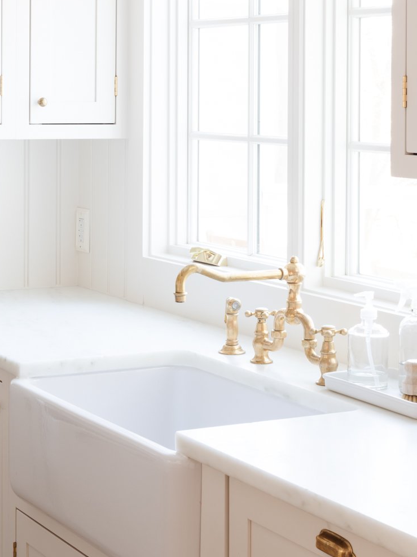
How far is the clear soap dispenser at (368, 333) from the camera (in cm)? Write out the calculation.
Endpoints: (370, 291), (366, 384)
True size ≈ 18.4 cm
Size in pixels = √((370 - 366)² + (384 - 291)²) = 93 px
Focal length ≈ 1020 px
Depth = focal length × true size / size in pixels = 1020 × 18.4 / 93 = 201.8 cm
